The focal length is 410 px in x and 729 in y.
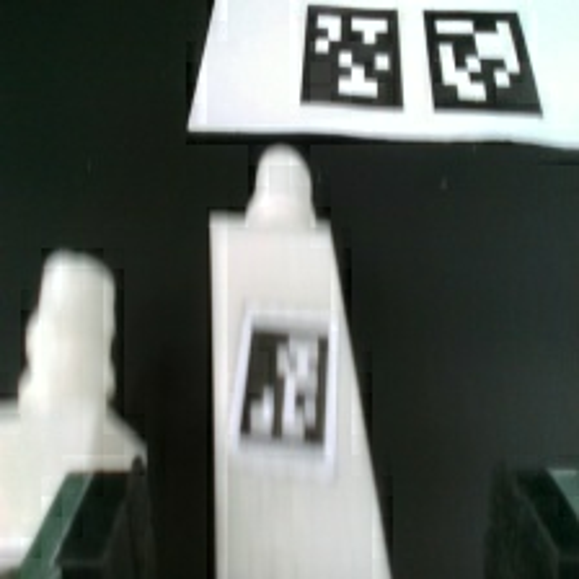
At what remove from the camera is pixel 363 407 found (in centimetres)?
13.4

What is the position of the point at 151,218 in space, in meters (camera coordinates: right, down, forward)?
(-0.059, -0.016, 0.170)

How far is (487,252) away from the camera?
0.156 meters

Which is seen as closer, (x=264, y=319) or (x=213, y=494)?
(x=264, y=319)

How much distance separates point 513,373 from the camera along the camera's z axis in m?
0.136

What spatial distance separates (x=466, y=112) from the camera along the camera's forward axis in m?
0.186

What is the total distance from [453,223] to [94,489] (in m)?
0.137

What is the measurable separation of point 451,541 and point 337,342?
0.167 ft

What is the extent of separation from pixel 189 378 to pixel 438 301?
3.54 inches

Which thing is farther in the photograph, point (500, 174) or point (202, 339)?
point (500, 174)

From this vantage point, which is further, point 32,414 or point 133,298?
point 133,298

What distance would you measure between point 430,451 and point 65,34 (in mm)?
222

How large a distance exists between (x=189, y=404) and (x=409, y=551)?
0.074 meters

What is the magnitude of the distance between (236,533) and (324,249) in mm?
49

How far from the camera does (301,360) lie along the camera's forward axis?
0.098 meters

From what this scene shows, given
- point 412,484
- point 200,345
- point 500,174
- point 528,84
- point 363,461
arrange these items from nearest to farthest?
point 363,461 → point 412,484 → point 200,345 → point 500,174 → point 528,84

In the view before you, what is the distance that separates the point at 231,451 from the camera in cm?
8.9

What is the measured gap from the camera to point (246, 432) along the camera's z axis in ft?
0.298

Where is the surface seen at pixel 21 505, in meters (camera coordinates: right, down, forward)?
(-0.062, 0.028, 0.093)

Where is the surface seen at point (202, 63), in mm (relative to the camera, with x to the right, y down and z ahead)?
(-46, -64, 209)

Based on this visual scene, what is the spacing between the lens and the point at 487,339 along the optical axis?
142 millimetres

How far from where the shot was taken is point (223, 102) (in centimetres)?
19.7

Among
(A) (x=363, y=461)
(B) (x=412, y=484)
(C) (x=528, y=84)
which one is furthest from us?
(C) (x=528, y=84)
